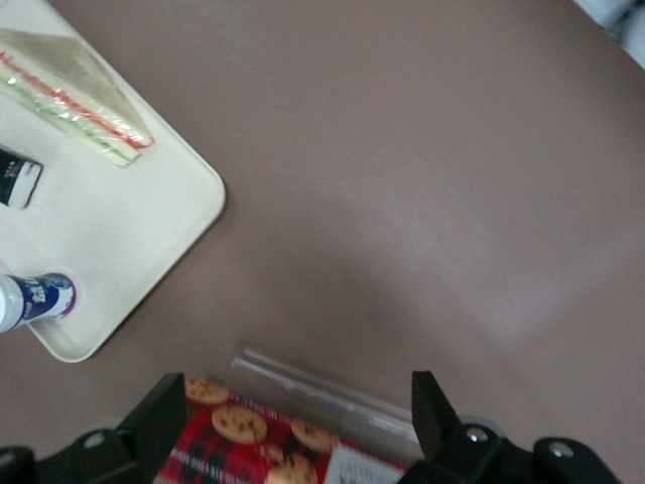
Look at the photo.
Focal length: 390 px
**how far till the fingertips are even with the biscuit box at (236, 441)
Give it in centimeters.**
Around 12.7 centimeters to go.

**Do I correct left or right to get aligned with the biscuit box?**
From what I can see, left.

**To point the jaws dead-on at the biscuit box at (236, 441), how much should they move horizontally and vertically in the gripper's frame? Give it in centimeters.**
It's 6.1 centimeters left and 11.7 centimeters down.

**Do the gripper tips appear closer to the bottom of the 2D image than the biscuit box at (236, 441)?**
No.

